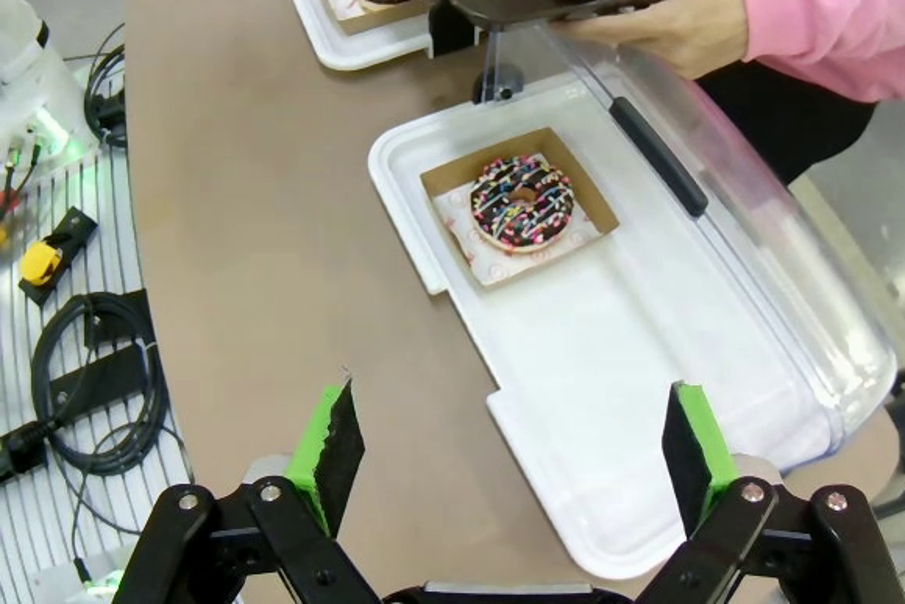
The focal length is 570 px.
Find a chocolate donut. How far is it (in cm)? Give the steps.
Position in the image: (521, 197)
Edges: (470, 204), (573, 204)
Span in pixels = 573 − 470 = 103 px
True span ≈ 9.2 cm
Depth = focal length × true span ÷ span in pixels = 570 × 9.2 ÷ 103 = 50.9 cm
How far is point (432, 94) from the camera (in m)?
0.611
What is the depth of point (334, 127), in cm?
58.2
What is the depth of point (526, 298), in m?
0.494
